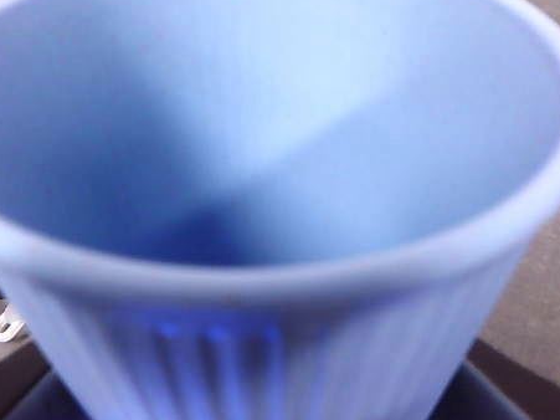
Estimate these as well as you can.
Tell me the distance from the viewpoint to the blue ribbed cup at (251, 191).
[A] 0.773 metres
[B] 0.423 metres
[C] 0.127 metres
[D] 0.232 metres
C
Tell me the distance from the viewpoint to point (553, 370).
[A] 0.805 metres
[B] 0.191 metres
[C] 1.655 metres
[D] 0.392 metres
D
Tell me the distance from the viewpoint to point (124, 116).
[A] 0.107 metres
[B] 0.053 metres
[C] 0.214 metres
A
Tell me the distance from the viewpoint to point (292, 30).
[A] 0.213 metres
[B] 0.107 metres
B
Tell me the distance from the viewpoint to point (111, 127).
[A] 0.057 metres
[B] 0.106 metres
B
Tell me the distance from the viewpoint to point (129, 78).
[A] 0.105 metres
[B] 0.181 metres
A
